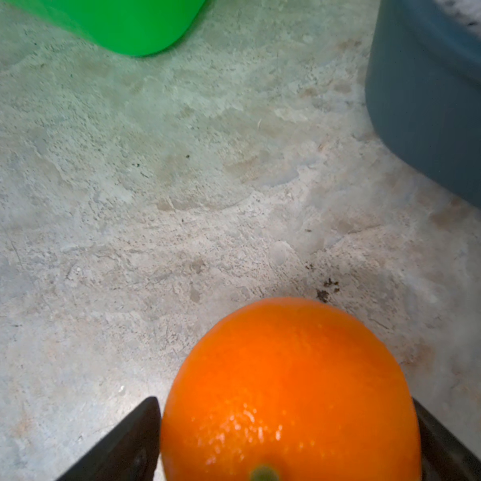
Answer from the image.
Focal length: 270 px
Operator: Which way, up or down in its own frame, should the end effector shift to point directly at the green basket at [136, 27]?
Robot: up
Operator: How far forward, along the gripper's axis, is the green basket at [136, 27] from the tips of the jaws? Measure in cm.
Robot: roughly 10.7 centimeters
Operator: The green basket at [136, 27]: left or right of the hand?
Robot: left
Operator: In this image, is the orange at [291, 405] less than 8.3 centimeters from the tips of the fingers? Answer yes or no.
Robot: yes
